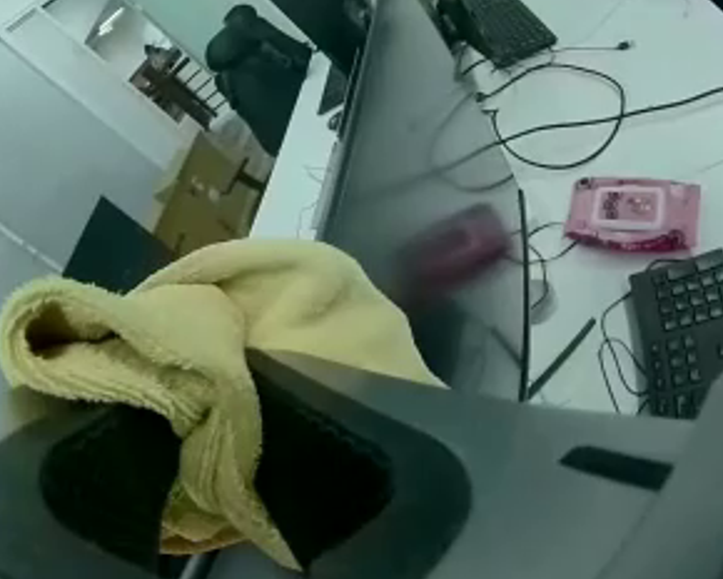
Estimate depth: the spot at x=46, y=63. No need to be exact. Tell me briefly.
Looking through the camera, the spot at x=46, y=63 is about 1.7 m away.
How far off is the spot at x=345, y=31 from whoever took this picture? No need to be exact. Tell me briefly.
Relative to the camera, the spot at x=345, y=31 sits at a depth of 1.0 m.
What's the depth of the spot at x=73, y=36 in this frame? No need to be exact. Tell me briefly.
Seen from the camera, the spot at x=73, y=36 lies at a depth of 1.9 m.
